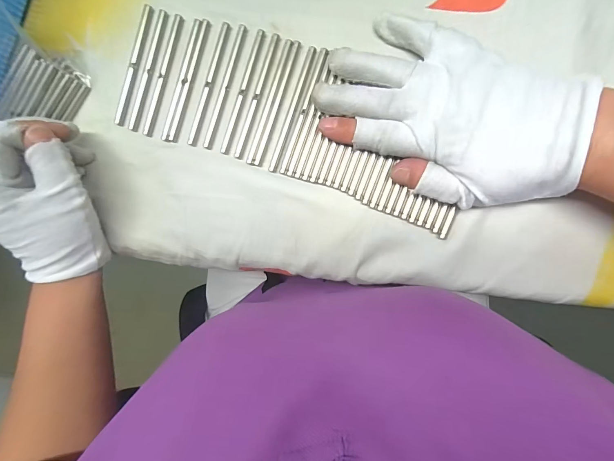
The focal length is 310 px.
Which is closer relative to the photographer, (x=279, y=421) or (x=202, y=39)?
(x=279, y=421)

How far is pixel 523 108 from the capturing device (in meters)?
0.17

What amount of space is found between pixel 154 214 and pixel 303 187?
12.3 cm

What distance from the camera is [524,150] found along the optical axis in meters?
0.17

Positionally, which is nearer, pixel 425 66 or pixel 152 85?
pixel 425 66

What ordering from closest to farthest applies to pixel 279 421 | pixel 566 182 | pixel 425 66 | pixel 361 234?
pixel 279 421 → pixel 566 182 → pixel 425 66 → pixel 361 234

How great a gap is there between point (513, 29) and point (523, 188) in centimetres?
11.0

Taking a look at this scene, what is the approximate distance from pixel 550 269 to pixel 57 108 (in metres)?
0.38

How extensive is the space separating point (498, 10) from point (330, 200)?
166 millimetres

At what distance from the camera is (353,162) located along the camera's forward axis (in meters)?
0.22

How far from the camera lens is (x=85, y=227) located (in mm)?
223

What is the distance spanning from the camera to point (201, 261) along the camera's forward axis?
10.01 inches

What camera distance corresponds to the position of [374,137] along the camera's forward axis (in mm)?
203

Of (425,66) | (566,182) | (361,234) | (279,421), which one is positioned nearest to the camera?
(279,421)

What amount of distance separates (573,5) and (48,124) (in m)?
0.35

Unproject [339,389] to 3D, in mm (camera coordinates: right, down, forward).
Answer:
(16, 78, 153)

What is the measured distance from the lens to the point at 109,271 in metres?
0.98

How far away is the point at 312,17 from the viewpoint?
0.22m

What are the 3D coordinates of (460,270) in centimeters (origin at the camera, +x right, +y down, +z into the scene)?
(10.9, 2.9, 22.0)

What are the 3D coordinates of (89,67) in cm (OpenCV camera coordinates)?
(-17.3, -12.9, 24.6)

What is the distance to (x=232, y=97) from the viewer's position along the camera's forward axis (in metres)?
0.23

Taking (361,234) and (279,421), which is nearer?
(279,421)

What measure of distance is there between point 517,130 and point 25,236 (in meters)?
0.31
